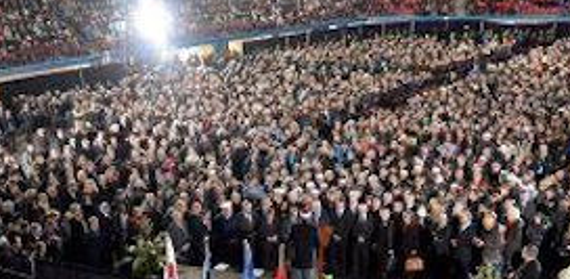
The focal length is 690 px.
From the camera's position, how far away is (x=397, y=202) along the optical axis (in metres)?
12.5

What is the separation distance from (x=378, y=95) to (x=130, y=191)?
37.1 feet

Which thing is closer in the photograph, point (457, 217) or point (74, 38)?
point (457, 217)

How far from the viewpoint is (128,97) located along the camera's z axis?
20834 millimetres

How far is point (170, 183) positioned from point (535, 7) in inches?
1238

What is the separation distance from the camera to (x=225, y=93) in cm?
2152

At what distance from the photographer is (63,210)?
13.6 metres

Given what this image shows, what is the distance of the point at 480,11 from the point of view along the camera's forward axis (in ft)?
137

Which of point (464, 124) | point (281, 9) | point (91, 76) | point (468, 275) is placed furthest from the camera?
point (281, 9)

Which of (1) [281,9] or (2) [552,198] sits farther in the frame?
(1) [281,9]

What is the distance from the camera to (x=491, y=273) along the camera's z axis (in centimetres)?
1019

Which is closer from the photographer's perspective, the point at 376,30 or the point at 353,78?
the point at 353,78

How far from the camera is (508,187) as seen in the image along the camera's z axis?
12.8m

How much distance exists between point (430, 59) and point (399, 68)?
1920 millimetres

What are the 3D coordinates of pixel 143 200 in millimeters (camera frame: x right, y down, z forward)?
(-2794, 1208, 13619)

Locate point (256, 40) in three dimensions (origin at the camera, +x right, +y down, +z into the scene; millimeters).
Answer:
(-1532, -5289, 38166)

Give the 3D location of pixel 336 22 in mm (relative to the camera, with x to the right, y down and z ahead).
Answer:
(2958, -6693, 40570)

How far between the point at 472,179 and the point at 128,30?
19.8 m

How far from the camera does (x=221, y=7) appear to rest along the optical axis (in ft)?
122

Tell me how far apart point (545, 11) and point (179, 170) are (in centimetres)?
3000

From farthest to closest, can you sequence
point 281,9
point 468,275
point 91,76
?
1. point 281,9
2. point 91,76
3. point 468,275

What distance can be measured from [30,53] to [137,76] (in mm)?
4195

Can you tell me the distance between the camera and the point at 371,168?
1485 cm
